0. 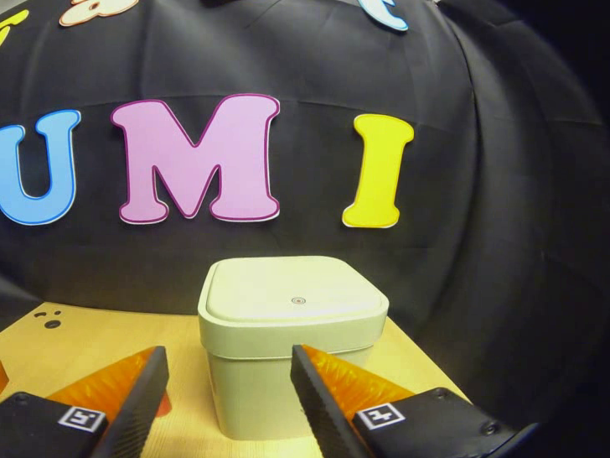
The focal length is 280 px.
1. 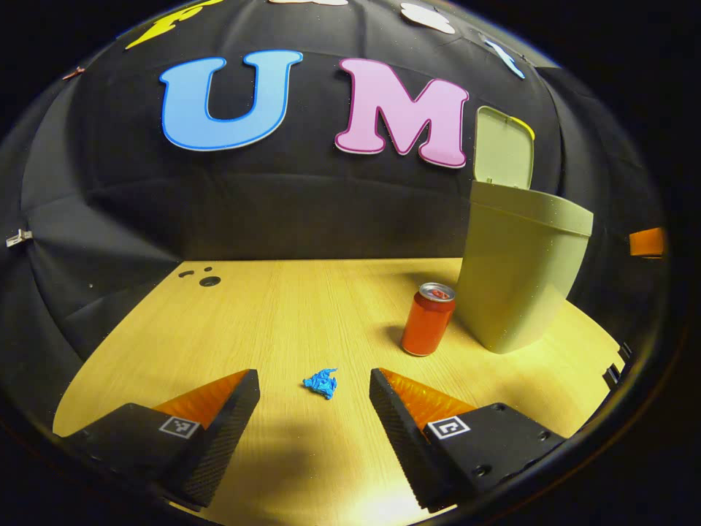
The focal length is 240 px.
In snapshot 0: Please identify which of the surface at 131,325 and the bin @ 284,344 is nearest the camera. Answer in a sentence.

It's the bin @ 284,344.

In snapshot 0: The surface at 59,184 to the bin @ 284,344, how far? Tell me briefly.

Around 22.3 in.

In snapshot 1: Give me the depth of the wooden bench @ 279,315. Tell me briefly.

Close to 15.8 in.

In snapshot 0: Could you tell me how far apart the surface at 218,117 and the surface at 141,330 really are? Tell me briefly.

roughly 23.8 in

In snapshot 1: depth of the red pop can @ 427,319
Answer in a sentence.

I'd estimate 12.1 in.

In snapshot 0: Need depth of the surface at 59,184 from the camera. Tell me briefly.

Estimated at 15.2 in.

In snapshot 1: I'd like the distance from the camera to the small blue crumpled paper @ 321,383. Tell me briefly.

Somewhere near 10.1 in.

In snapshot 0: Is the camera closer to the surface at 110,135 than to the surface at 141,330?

Yes

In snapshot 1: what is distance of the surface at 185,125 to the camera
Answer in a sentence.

I'd say 12.7 in.

